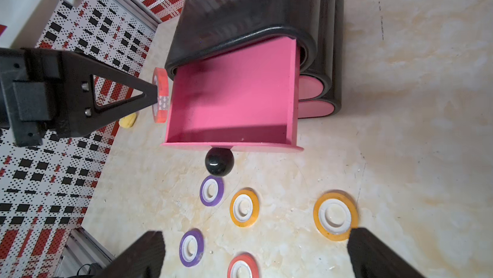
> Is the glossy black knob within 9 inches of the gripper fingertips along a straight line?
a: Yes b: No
a: Yes
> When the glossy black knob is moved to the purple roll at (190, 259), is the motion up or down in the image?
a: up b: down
b: down
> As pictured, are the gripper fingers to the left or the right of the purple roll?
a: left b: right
b: right
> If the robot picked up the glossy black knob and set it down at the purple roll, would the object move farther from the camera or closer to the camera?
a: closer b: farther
b: farther
